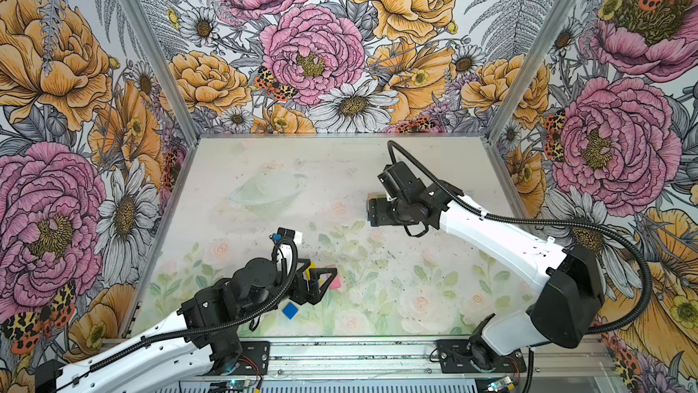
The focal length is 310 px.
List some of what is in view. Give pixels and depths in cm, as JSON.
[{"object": "blue wood cube near rail", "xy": [290, 310], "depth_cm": 82.1}, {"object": "white vented cable duct", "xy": [314, 392], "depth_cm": 71.8}]
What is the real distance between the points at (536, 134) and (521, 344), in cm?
70.1
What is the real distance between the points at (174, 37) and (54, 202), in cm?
57.1
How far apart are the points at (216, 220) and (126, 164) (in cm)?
31.1
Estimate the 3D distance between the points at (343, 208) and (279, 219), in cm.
21.3
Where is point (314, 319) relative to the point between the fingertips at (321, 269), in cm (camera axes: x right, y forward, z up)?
-2.2, 9.6, -16.3
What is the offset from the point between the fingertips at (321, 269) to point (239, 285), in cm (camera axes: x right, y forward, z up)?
-13.0, -19.9, 3.9
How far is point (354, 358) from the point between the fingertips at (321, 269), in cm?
25.3
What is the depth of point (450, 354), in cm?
75.6
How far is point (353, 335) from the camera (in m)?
0.791
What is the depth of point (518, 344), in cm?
57.5
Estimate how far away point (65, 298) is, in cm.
67.1
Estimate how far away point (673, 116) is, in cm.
62.0
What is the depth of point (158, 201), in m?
1.035
